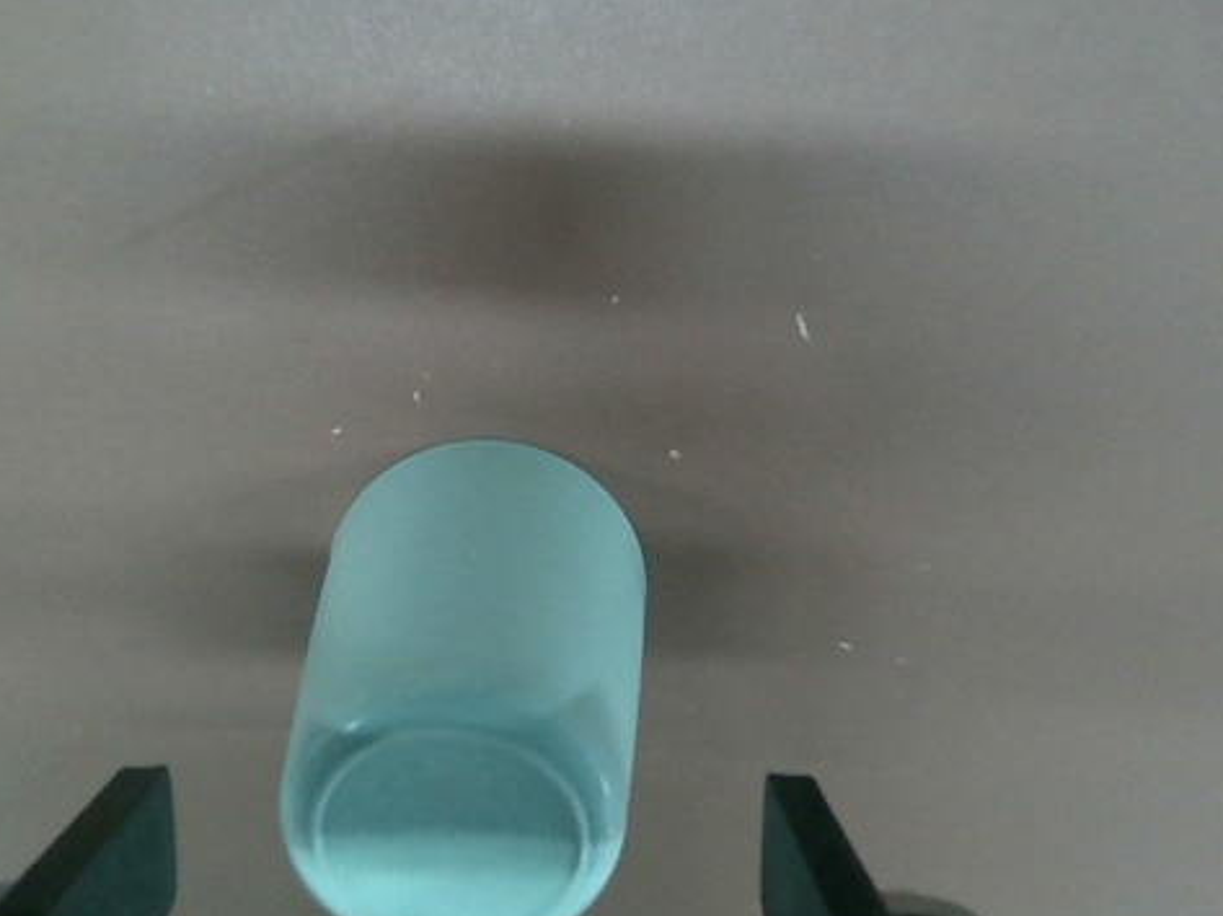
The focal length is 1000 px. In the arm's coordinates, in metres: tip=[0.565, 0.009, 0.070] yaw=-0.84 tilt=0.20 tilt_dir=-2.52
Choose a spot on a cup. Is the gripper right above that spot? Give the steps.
Cup: at (466, 689)
Going straight down, the gripper lands at: (478, 797)
Gap right in the image ≈ 0.000 m
Gap up in the image ≈ 0.022 m
Image right, in the arm's axes = (cos(yaw), sin(yaw)) = (cos(-0.84), sin(-0.84)) = (0.667, -0.745)
Image up, in the arm's axes = (-sin(yaw), cos(yaw)) = (0.745, 0.667)
Move = gap right · image right + gap up · image up = 0.000 · (0.667, -0.745) + 0.022 · (0.745, 0.667) = (0.016, 0.015) m
Target = tip + move = (0.565, 0.009) + (0.016, 0.015) = (0.581, 0.024) m
Length of the move = √(0.016² + 0.015²) = 0.022 m
Lined up (within 0.02 m)? 0.022 ≥ 0.02, so no
